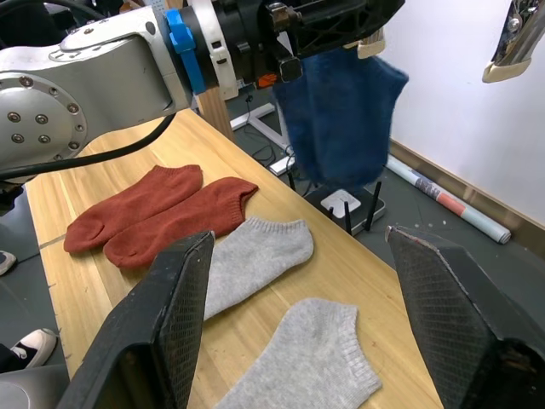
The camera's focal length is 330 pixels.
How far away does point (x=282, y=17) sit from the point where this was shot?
approx. 19.1 centimetres
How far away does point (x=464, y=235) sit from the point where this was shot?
approx. 107.5 centimetres
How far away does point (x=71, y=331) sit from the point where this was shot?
approx. 32.3 centimetres
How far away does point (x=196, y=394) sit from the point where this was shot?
approx. 26.0 centimetres
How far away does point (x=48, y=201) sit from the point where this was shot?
approx. 48.6 centimetres
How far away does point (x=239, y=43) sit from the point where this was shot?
approx. 20.4 centimetres
